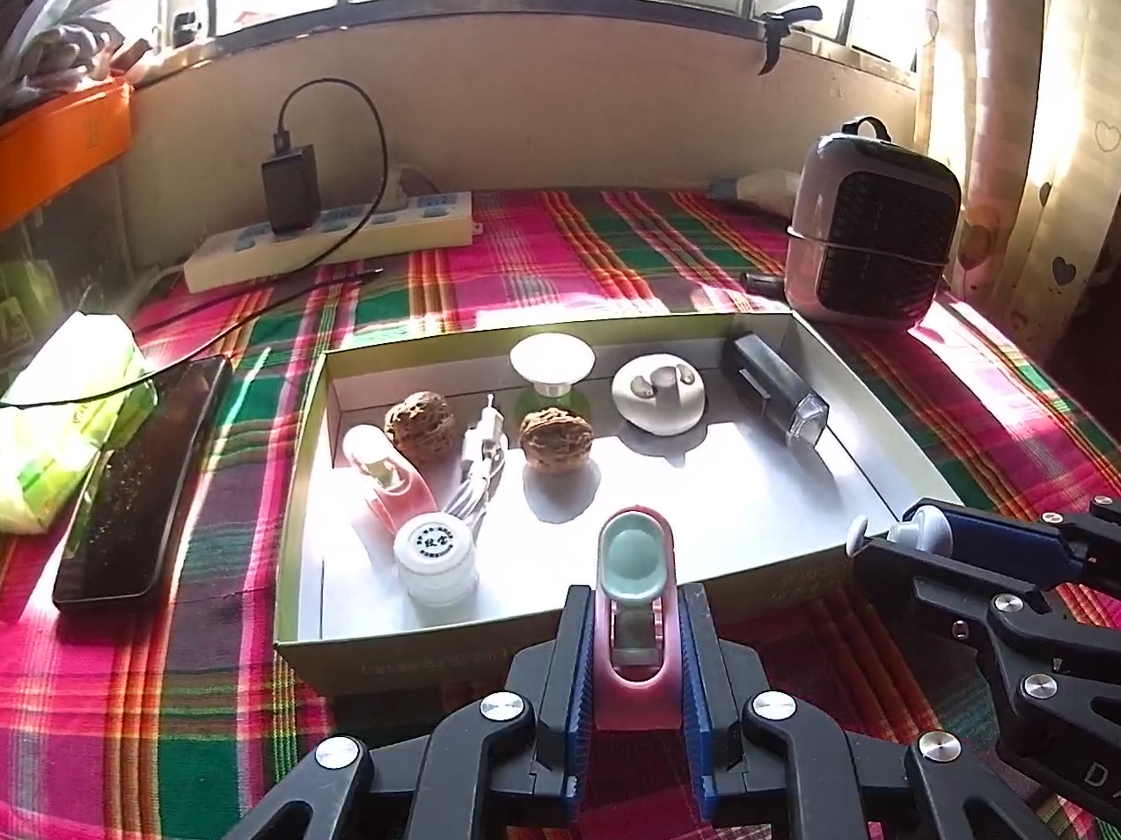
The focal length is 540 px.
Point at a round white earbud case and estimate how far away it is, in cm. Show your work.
Position in the image: (662, 394)
Edges: (612, 395), (706, 395)
Span in pixels = 706 - 612 = 94 px
Real span: about 4.4 cm
Depth = focal length * real span / span in pixels = 540 * 4.4 / 94 = 25.3 cm
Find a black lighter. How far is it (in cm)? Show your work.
Position in the image: (780, 390)
Edges: (753, 410), (793, 370)
Span in pixels = sqrt((793 - 753)^2 + (410 - 370)^2) = 57 px
Real span: about 2.7 cm
Depth = focal length * real span / span in pixels = 540 * 2.7 / 57 = 25.6 cm
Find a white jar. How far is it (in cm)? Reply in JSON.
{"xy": [435, 561], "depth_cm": 16.2}
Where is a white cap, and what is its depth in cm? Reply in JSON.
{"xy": [552, 368], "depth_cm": 22.2}
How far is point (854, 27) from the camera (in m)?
0.468
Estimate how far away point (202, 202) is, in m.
0.364
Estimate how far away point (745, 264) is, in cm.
41.7
